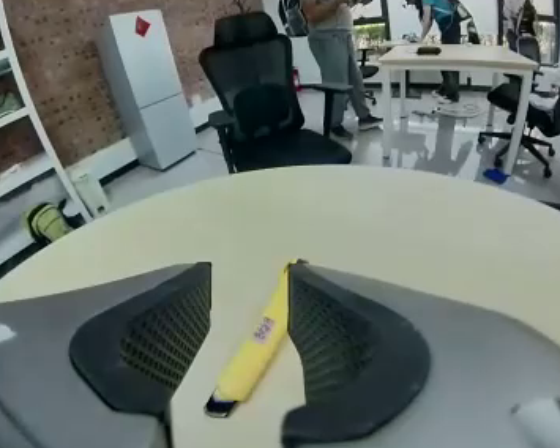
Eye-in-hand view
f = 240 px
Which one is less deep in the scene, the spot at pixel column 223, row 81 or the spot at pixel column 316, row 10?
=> spot at pixel column 223, row 81
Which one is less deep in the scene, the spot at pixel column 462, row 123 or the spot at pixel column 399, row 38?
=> spot at pixel column 462, row 123
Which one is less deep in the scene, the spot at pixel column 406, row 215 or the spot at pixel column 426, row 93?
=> spot at pixel column 406, row 215
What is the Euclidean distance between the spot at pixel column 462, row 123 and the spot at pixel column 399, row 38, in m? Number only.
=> 1.9
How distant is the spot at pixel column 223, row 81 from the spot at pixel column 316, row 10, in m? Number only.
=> 1.0
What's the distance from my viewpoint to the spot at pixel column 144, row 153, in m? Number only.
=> 2.3
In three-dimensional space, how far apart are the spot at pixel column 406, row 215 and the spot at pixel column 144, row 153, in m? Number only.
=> 2.7
